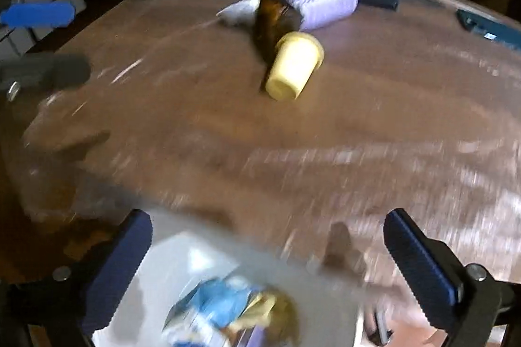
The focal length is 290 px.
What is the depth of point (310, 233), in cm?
14.4
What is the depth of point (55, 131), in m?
0.206
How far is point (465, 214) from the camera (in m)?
0.139
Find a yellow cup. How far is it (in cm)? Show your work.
Location: (300, 54)
Edges: (276, 55), (308, 78)
Span in pixels = sqrt((308 - 276)^2 + (78 - 55)^2) = 39 px
Actual span: about 2.8 cm
Depth = focal length * actual span / span in pixels = 290 * 2.8 / 39 = 20.8 cm
